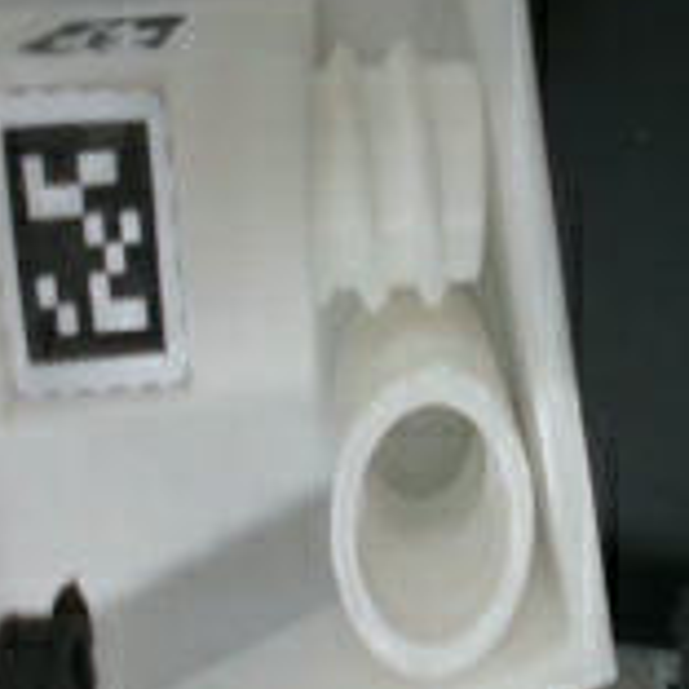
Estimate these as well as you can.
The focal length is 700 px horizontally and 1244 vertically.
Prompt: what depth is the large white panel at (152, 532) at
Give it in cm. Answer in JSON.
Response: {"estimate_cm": 14}

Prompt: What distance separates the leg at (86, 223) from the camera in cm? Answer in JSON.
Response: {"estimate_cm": 10}

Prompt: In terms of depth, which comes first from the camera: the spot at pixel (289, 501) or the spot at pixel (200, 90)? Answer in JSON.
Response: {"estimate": "spot at pixel (200, 90)"}

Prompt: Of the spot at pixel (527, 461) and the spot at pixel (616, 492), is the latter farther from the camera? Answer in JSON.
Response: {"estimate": true}

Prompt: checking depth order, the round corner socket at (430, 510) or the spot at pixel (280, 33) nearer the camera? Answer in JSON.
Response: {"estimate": "spot at pixel (280, 33)"}

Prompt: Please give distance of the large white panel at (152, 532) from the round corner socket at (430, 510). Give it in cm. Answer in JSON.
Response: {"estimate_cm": 6}

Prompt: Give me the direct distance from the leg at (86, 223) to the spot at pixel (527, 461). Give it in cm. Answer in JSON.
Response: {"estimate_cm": 7}

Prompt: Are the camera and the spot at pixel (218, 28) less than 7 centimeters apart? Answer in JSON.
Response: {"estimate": false}

